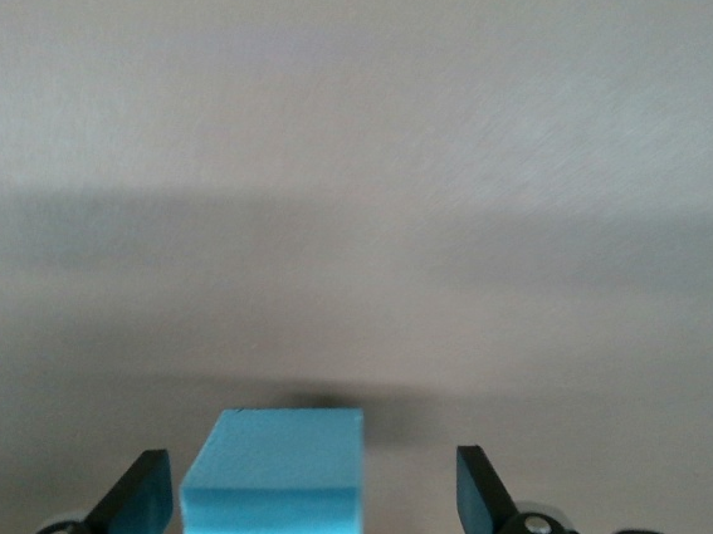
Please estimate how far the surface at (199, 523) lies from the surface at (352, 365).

8.5 cm

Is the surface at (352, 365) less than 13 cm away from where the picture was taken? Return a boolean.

false

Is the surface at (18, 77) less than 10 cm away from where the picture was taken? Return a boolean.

false

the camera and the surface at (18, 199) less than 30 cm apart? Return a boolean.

true

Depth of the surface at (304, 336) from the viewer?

19.9 cm

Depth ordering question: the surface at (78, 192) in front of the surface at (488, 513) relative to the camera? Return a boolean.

false

